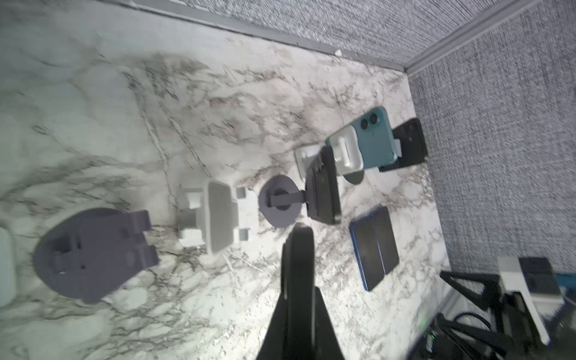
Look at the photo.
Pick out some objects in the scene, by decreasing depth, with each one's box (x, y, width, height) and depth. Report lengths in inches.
1. dark blue smartphone: [349, 207, 50, 84]; 18.3 in
2. white plastic object: [295, 143, 30, 37]; 14.3 in
3. black smartphone: [379, 118, 49, 54]; 13.2 in
4. white plastic object: [328, 125, 36, 50]; 12.3 in
5. teal smartphone: [347, 106, 51, 63]; 10.6 in
6. black smartphone: [305, 146, 36, 78]; 8.0 in
7. white plastic object: [177, 179, 82, 76]; 7.4 in
8. dark gray phone stand: [32, 208, 127, 96]; 5.8 in

